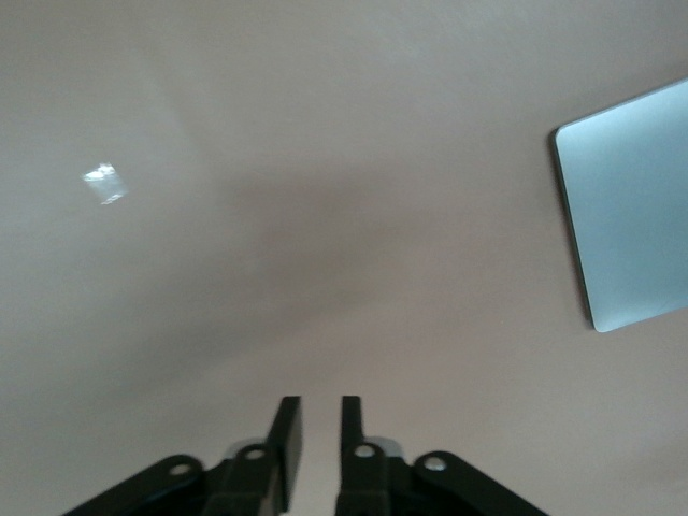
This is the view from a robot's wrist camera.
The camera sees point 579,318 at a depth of 416 mm.
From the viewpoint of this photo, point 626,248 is 385 mm away.
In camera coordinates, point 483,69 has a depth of 338 mm.
